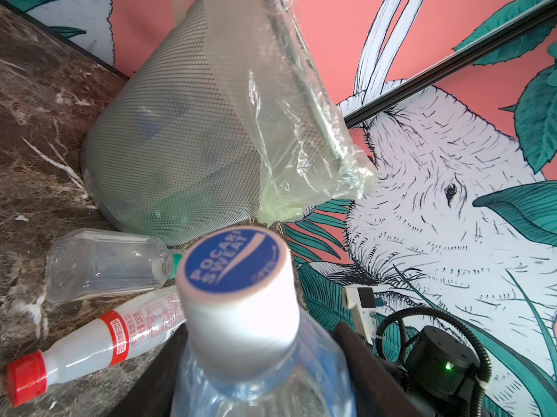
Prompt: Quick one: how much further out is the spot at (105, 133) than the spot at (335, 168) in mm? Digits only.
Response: 58

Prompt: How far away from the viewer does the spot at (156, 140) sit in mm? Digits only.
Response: 220

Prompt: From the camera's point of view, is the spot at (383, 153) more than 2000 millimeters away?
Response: no

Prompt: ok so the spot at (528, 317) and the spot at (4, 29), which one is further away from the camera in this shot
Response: spot at (528, 317)

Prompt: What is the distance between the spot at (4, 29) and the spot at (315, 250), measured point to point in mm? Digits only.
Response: 795

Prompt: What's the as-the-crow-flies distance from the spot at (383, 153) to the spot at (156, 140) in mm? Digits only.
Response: 708

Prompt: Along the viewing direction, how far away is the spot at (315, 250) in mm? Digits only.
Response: 818

